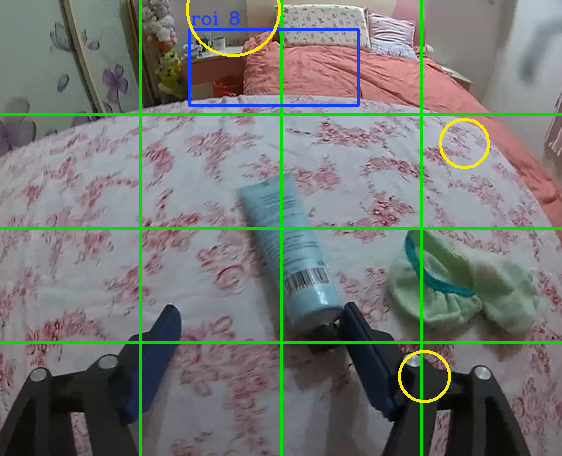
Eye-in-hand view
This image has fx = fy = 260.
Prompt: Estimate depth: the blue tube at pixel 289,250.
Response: 12.9 cm

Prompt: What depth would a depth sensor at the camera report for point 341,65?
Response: 122.8 cm

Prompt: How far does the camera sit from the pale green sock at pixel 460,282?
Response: 12.0 cm

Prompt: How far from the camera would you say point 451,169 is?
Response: 20.8 cm

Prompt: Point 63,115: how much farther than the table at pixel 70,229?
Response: 71.8 cm

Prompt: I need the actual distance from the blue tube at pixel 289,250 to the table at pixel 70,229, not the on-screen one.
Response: 16.6 cm

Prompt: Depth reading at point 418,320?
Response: 12.0 cm

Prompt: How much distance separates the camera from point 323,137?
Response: 22.3 cm

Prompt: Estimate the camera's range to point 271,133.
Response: 22.6 cm

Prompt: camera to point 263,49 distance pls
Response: 133.7 cm

